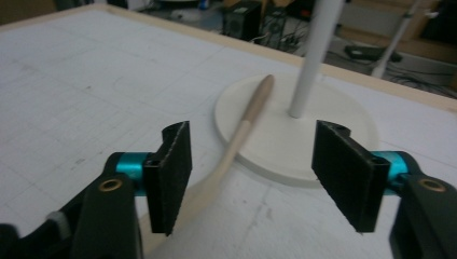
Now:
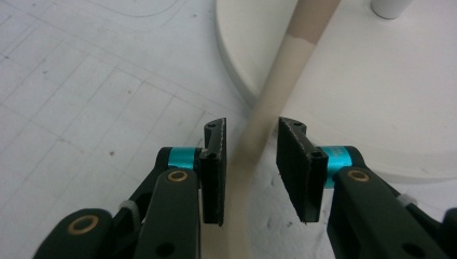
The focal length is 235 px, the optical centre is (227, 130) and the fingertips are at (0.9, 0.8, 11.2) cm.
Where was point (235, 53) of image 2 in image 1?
[221, 128]
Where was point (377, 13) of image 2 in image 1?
[290, 115]
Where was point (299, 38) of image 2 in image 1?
[245, 120]
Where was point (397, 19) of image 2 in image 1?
[300, 118]
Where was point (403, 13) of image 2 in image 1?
[303, 115]
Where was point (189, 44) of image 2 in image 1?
[200, 126]
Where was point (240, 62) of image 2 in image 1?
[224, 132]
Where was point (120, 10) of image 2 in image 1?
[168, 111]
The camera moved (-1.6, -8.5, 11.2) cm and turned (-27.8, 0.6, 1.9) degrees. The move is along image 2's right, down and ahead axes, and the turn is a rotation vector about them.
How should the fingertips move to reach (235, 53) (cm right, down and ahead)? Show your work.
Match in image 1: (221, 128)
Lens distortion: small
Without the rotation = (221, 128) rotated by (27.8, -0.6, -1.9) degrees = (215, 4)
Shift in y = 4 − 53 = -49 px
Pixels from centre = 4 − 130 = -126 px
Depth = (focal length × move down − pixels from centre × move ahead) ÷ shift = (235 × (-8.5) − (-126) × 11.2) ÷ (-49) = (-1997.5 − (-1411.2)) ÷ (-49) = -586.3 ÷ (-49) = 12.0 cm
Right of the camera = (x − centre x) × depth ÷ focal length = (235 − 227) × 12.0 ÷ 235 = 0.4 cm
Down from the camera = (y − centre y) × depth ÷ focal length = (53 − 130) × 12.0 ÷ 235 = -3.9 cm
Offset = (right, down, depth) − fingertips = (0.4, -3.9, 12.0) − (0.9, 0.8, 11.2) = (-0.5, -4.7, 0.8) cm
Between the fingers? no
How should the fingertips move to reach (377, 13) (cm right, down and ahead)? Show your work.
Match in image 1: (290, 115)
Lens distortion: small
Without the rotation = (290, 115) rotated by (27.8, -0.6, -1.9) degrees = (295, -16)
Shift in x = 295 − 377 = -82 px
Pixels from centre = 295 − 227 = 68 px
Depth = (focal length × move right − pixels from centre × move ahead) ÷ shift = (235 × (-1.6) − 68 × 11.2) ÷ (-82) = (-376 − 761.6) ÷ (-82) = -1137.6 ÷ (-82) = 13.9 cm
Right of the camera ≈ 9.0 cm
Down from the camera ≈ -7.0 cm
Offset = (right, down, depth) − fingertips = (9.0, -7.0, 13.9) − (0.9, 0.8, 11.2) = (8.1, -7.8, 2.7) cm
Between the fingers? no
